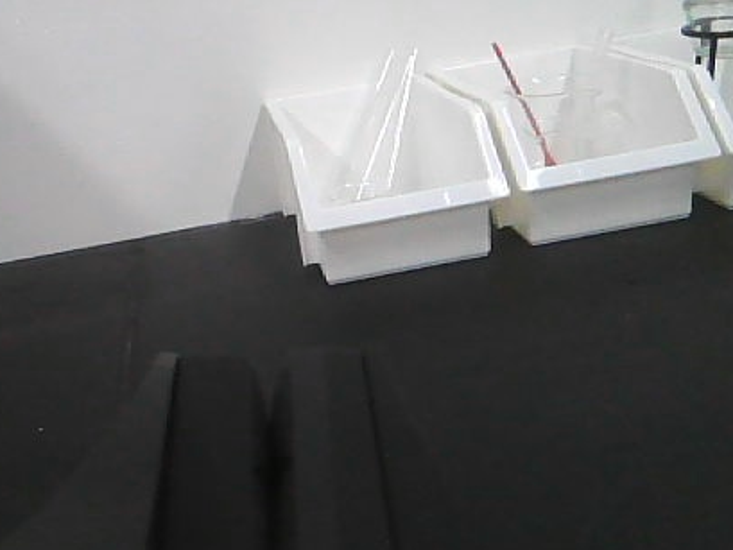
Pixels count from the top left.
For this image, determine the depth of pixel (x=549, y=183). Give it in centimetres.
I'd say 67.1 centimetres.
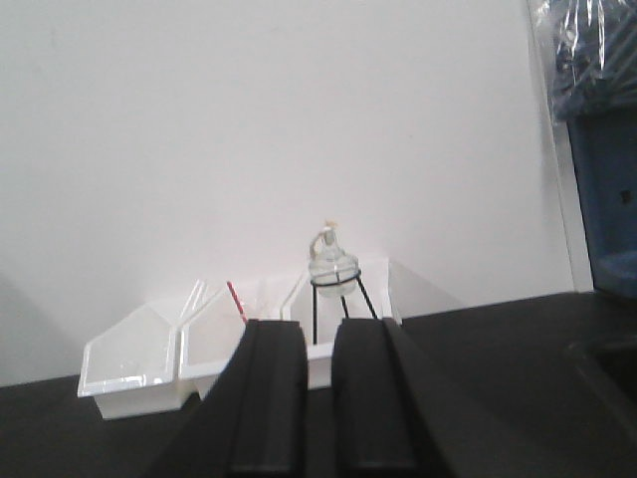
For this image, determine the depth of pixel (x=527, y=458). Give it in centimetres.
I'd say 6.7 centimetres.
